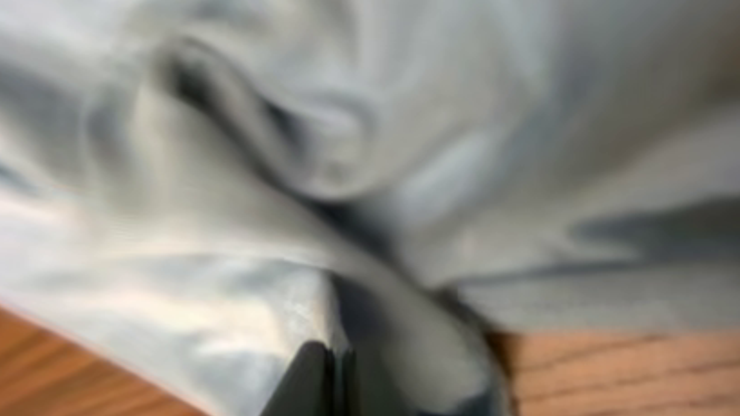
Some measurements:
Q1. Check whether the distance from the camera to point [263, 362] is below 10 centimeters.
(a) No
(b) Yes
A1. a

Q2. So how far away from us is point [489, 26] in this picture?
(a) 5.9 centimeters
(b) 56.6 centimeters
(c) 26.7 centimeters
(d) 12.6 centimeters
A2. d

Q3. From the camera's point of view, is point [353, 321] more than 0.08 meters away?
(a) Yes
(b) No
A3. a

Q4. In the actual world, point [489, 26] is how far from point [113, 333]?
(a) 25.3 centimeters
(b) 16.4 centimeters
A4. b

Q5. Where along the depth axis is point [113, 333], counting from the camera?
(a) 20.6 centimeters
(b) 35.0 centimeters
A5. a

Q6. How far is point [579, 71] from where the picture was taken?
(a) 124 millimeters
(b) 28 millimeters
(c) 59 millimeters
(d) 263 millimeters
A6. a

